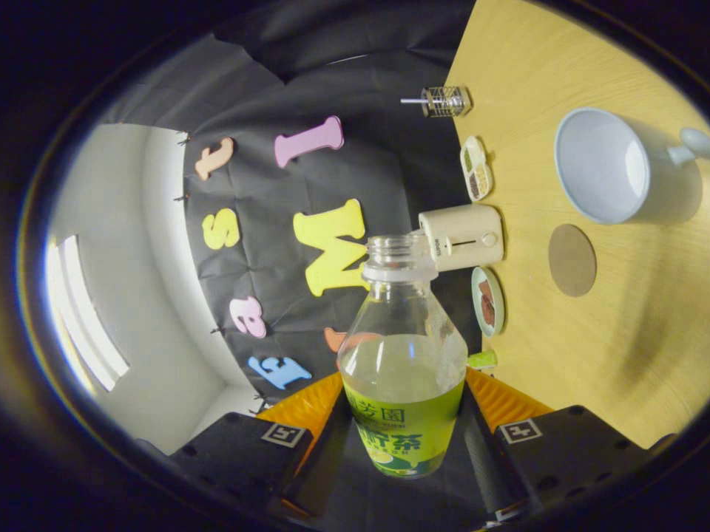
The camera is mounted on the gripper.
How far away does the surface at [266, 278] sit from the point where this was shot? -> 100.4 cm.
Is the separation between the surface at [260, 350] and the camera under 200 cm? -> Yes.
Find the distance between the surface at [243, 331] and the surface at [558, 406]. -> 133.2 cm.
